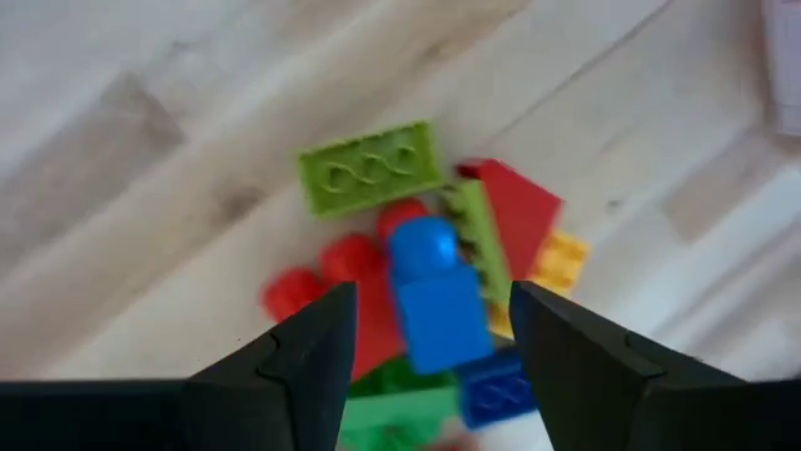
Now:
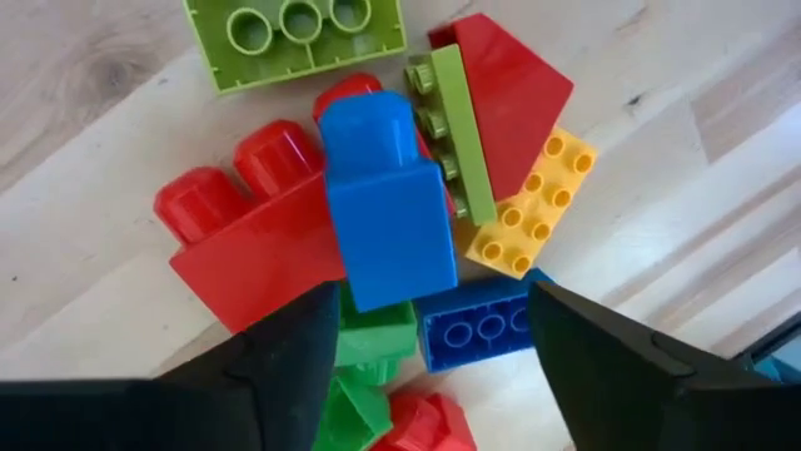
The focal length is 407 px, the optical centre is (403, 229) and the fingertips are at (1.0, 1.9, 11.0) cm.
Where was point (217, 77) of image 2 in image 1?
[311, 207]
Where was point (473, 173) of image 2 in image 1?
[495, 268]
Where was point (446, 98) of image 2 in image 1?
[473, 217]
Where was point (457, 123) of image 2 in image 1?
[483, 235]
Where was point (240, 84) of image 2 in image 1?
[328, 211]
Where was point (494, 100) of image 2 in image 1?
[508, 218]
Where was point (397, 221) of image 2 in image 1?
[446, 307]
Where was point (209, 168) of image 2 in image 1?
[301, 270]
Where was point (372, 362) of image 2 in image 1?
[421, 421]
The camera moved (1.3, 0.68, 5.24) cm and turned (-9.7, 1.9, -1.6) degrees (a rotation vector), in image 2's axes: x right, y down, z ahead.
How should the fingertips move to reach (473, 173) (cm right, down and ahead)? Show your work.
In image 1: (495, 268)
Lens distortion: small
Without the rotation = (495, 268) rotated by (9.7, -1.9, 1.6) degrees = (481, 201)
Parallax in y = 201 − 173 = 28 px
Pixels from centre = 201 − 229 = -28 px
Depth = (focal length × move down − pixels from centre × move ahead) / parallax = (407 × 0.68 − (-28) × 5.24) / 28 = (276.76 − (-146.72)) / 28 = 423.48 / 28 = 15.1 cm
Right of the camera = (x − centre x) × depth / focal length = (473 − 403) × 15.1 / 407 = 2.6 cm
Down from the camera = (y − centre y) × depth / focal length = (173 − 229) × 15.1 / 407 = -2.1 cm
From the fingertips = (right, down, depth) − fingertips = (2.6, -2.1, 15.1) − (1.0, 1.9, 11.0) = (1.6, -4.0, 4.1) cm
Between the fingers? no
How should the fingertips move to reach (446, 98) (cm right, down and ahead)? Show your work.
In image 1: (473, 217)
Lens distortion: small
Without the rotation = (473, 217) rotated by (9.7, -1.9, 1.6) degrees = (462, 149)
Parallax in y = 149 − 98 = 51 px
Pixels from centre = 149 − 229 = -80 px
Depth = (focal length × move down − pixels from centre × move ahead) / parallax = (407 × 0.68 − (-80) × 5.24) / 51 = (276.76 − (-419.2)) / 51 = 695.96 / 51 = 13.6 cm
Right of the camera = (x − centre x) × depth / focal length = (446 − 403) × 13.6 / 407 = 1.4 cm
Down from the camera = (y − centre y) × depth / focal length = (98 − 229) × 13.6 / 407 = -4.4 cm
From the fingertips = (right, down, depth) − fingertips = (1.4, -4.4, 13.6) − (1.0, 1.9, 11.0) = (0.4, -6.3, 2.6) cm
Between the fingers? no
